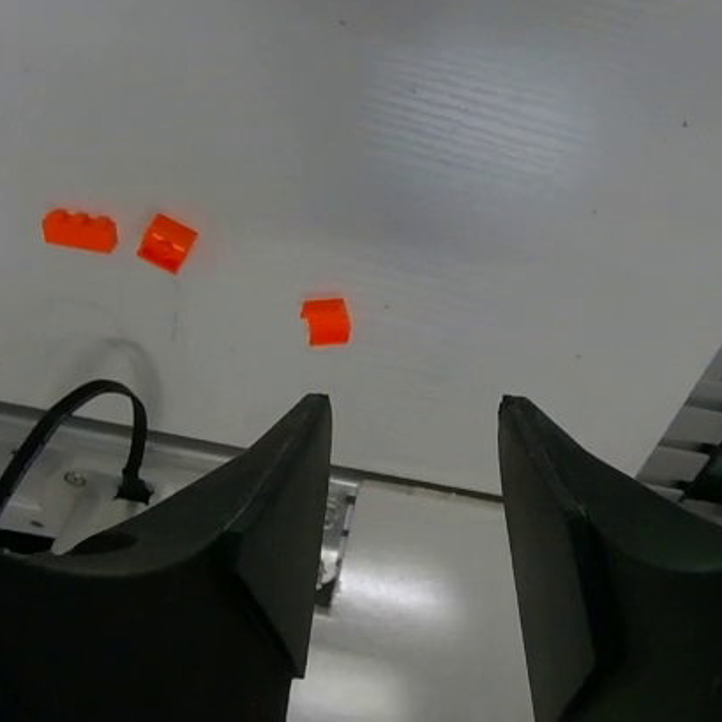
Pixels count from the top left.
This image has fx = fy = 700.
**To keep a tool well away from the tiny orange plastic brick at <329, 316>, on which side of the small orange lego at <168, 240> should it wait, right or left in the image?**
left

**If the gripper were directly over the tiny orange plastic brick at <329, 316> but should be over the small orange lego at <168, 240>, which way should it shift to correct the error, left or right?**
left

